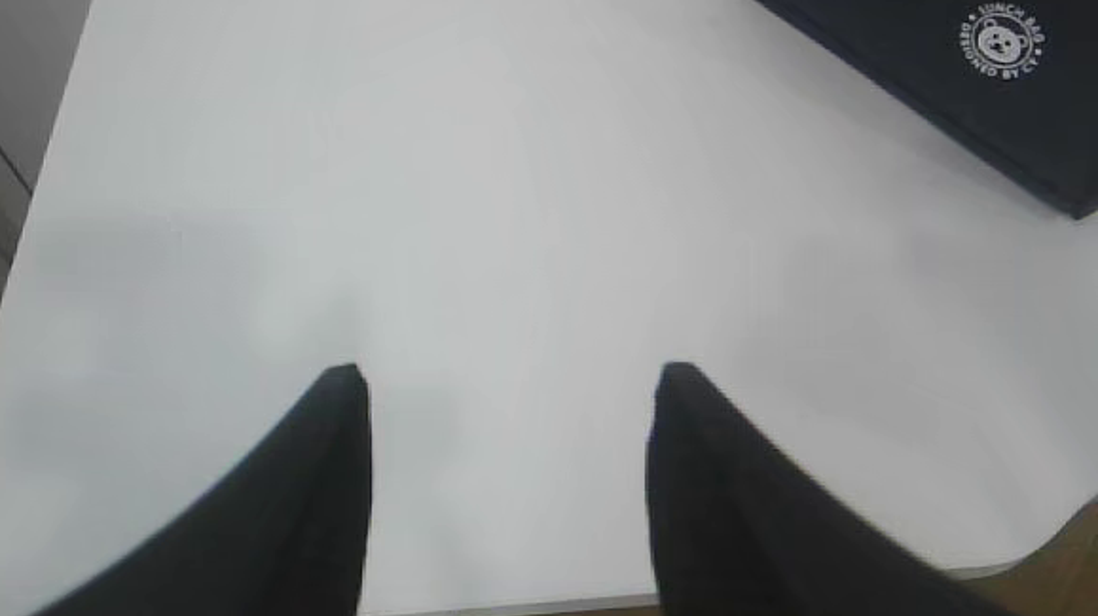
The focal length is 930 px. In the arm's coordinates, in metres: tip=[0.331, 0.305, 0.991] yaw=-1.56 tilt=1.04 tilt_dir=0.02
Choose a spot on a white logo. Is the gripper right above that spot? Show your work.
White logo: at (998, 36)
Going straight down, the gripper lands: below the picture
Gap right in the picture ≈ 0.185 m
Gap up in the picture ≈ 0.216 m
Picture right, in the arm's axes = (cos(yaw), sin(yaw)) = (cos(-1.56), sin(-1.56)) = (0.011, -1.000)
Picture up, in the arm's axes = (-sin(yaw), cos(yaw)) = (1.000, 0.011)
Move = gap right × picture right + gap up × picture up = 0.185 × (0.011, -1.000) + 0.216 × (1.000, 0.011) = (0.218, -0.183) m
Target = tip + move = (0.331, 0.305) + (0.218, -0.183) = (0.549, 0.122) m
Distance to move = √(0.218² + (-0.183)²) = 0.285 m
Lined up (within 0.02 m)? 0.285 ≥ 0.02, so no
